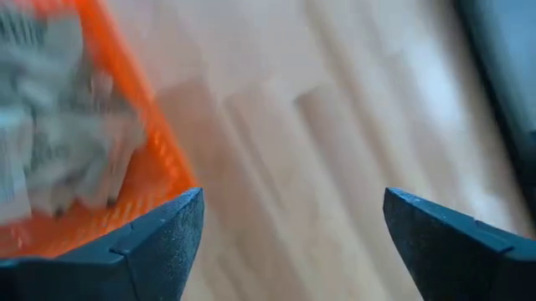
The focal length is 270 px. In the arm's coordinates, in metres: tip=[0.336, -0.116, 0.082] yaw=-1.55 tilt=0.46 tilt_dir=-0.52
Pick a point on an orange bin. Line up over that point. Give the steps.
Orange bin: at (43, 237)
Where the gripper would land: (254, 180)
Gap right in the picture ≈ -0.130 m
Gap up in the picture ≈ -0.032 m
Picture right, in the arm's axes = (cos(yaw), sin(yaw)) = (cos(-1.55), sin(-1.55)) = (0.021, -1.000)
Picture up, in the arm's axes = (-sin(yaw), cos(yaw)) = (1.000, 0.021)
Move = gap right * picture right + gap up * picture up = -0.130 * (0.021, -1.000) + (-0.032) * (1.000, 0.021) = (-0.035, 0.129) m
New position = tip + move = (0.336, -0.116) + (-0.035, 0.129) = (0.301, 0.013) m
Distance to move = sqrt((-0.035)^2 + 0.129^2) = 0.134 m
Already lined up (within 0.02 m)? 0.134 >= 0.02, so no
